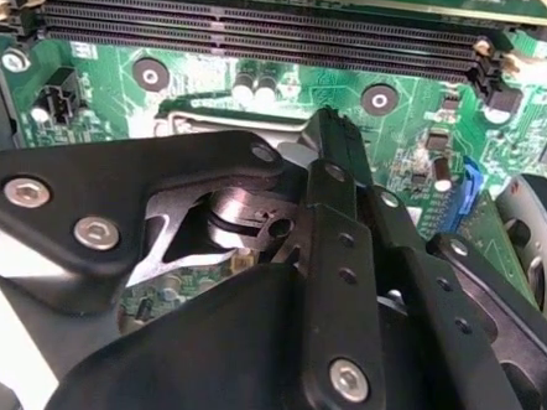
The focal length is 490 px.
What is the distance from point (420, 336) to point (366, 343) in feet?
0.061

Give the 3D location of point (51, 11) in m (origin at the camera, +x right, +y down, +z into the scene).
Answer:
(-0.064, -0.055, 0.138)

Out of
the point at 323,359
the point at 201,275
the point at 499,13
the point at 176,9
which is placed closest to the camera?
the point at 323,359

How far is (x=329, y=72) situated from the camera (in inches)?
5.96

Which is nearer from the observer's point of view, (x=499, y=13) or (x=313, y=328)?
(x=313, y=328)

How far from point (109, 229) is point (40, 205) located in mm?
10

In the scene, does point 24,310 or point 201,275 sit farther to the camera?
point 201,275

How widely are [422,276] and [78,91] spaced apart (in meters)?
0.128

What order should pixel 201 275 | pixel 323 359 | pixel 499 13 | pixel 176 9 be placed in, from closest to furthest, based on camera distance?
pixel 323 359
pixel 499 13
pixel 176 9
pixel 201 275

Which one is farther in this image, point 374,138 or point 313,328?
point 374,138

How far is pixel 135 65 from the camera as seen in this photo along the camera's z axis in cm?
15.5

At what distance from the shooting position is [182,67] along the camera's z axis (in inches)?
6.10

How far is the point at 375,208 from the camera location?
115 mm

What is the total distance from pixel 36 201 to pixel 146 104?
0.101m

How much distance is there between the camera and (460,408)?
69 millimetres

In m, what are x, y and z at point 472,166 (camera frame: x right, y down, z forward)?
(0.064, -0.012, 0.154)

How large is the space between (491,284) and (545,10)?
6.1cm

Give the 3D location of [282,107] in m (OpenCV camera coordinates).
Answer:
(0.003, -0.033, 0.162)

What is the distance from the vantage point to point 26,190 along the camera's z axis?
73mm

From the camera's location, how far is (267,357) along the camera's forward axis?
2.79 inches

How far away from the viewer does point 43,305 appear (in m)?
0.070

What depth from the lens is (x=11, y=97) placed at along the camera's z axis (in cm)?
16.9
